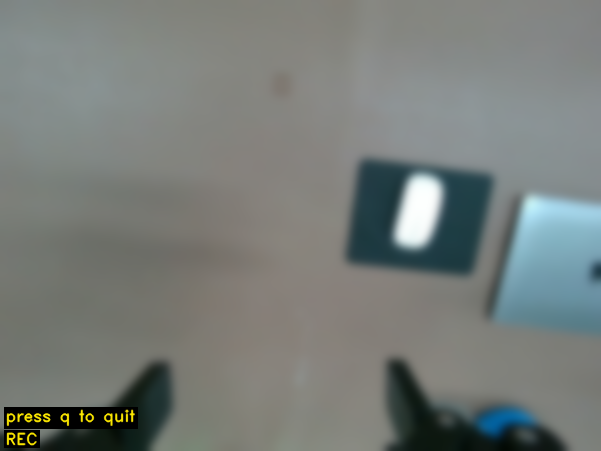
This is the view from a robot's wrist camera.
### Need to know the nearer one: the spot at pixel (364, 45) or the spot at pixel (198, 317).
the spot at pixel (364, 45)

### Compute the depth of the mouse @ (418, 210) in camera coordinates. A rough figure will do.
542 mm

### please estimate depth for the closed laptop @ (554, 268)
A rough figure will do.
575 mm

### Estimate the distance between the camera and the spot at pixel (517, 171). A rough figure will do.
546 mm

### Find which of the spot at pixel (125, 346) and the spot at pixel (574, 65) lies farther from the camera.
the spot at pixel (125, 346)

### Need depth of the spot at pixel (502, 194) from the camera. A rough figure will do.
553 mm

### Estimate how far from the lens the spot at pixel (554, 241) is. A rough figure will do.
565 mm

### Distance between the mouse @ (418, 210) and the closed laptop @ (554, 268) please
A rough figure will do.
248 mm

